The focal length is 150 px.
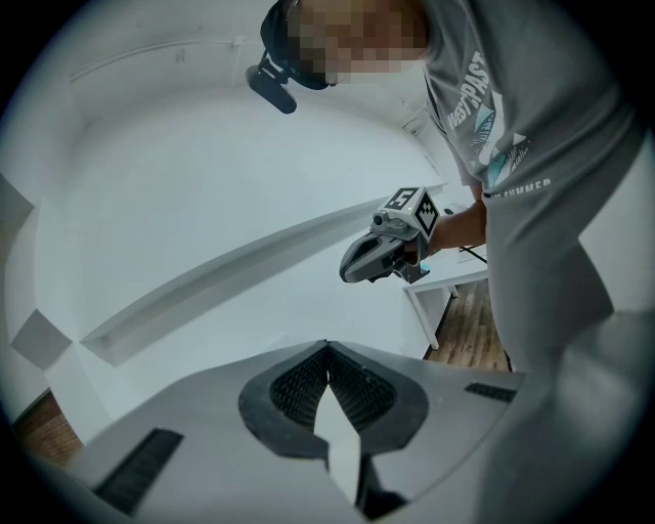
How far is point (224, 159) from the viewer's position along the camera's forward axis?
59.4 cm

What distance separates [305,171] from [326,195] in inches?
7.71

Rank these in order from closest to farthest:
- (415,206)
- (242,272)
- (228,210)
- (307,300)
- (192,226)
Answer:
(415,206), (192,226), (228,210), (242,272), (307,300)

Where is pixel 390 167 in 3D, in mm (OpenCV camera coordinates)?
(681, -1063, 1480)

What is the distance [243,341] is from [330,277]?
0.594 metres

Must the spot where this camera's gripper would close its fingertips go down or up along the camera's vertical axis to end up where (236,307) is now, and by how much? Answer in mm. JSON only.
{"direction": "down", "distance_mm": 156}

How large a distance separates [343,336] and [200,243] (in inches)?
34.62

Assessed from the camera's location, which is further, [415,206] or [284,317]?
[284,317]

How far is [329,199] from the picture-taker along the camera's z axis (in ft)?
2.898

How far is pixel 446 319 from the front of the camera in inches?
55.79

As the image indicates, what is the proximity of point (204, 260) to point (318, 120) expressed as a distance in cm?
142.8

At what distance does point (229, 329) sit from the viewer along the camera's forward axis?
610 mm

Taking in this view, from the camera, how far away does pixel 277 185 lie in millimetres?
715

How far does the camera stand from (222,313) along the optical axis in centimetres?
61.1

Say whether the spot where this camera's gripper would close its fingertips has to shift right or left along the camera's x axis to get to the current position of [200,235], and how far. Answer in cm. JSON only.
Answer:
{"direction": "left", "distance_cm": 50.9}

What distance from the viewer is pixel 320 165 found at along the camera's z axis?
90.7 centimetres

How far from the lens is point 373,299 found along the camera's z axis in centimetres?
108.1

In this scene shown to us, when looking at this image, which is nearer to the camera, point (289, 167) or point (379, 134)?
point (289, 167)

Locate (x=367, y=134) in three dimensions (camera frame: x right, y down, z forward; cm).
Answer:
(45.8, -150.9, 147.0)

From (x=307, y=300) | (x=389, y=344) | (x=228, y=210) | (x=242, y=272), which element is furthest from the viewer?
(x=389, y=344)

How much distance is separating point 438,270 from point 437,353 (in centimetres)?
82.9

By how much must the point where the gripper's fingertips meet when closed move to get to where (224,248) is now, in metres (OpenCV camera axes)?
(-0.417, -0.113, 0.429)

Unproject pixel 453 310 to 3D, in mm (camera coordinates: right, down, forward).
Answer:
(1437, 545, 1450)

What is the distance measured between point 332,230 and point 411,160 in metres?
2.171

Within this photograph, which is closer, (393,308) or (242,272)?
(242,272)

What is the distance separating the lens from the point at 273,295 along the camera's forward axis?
0.760m

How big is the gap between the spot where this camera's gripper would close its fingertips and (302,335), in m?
0.763
